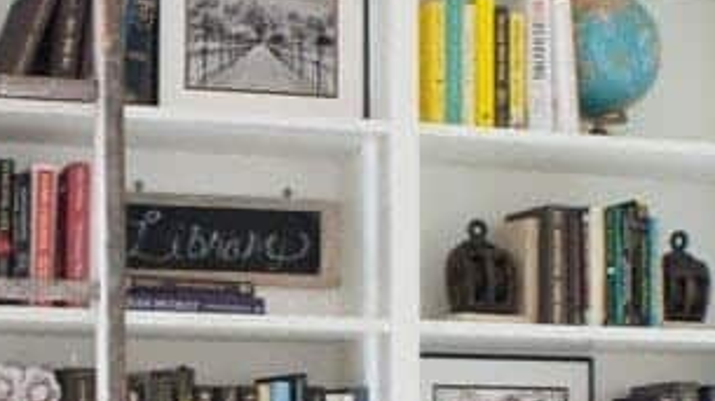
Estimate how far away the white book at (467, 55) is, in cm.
292.5
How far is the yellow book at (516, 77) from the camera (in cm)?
296.1
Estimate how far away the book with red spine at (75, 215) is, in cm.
272.7
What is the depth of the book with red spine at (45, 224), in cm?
271.5
